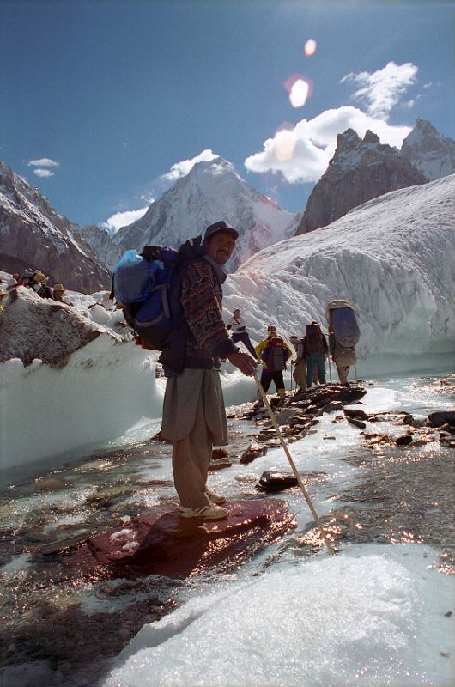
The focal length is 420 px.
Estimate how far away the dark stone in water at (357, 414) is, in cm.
655.9
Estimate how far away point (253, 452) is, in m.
4.828
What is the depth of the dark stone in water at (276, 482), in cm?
349.0
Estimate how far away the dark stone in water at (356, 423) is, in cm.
589.5
